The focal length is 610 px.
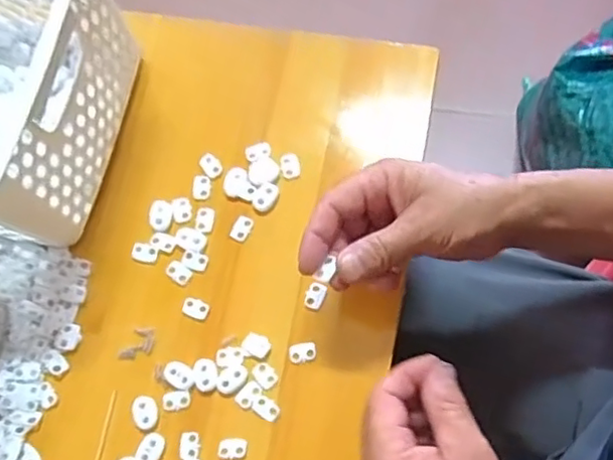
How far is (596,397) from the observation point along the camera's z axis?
1.450 ft

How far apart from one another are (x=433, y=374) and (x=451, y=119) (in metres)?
0.746

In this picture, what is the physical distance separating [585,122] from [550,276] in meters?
0.312

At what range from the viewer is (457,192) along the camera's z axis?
365 millimetres

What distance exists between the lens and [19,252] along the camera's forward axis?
50.3cm

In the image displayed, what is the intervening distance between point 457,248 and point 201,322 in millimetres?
196

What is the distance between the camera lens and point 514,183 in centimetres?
37.0

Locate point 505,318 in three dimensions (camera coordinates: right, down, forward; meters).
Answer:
(0.167, 0.073, 0.485)

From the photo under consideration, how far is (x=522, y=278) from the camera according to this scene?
49.2 cm

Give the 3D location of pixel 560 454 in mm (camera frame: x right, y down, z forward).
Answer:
(212, 188, 463)

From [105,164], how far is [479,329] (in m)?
0.310

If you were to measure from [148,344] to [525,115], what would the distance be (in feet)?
2.282

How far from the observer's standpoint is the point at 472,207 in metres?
0.362

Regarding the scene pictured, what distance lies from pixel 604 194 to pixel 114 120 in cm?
35.4

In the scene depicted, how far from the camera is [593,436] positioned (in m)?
0.431

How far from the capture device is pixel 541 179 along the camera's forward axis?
0.371 metres

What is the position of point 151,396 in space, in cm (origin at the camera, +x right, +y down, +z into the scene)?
(-10.4, 11.8, 44.8)

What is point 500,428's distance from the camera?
49.9cm
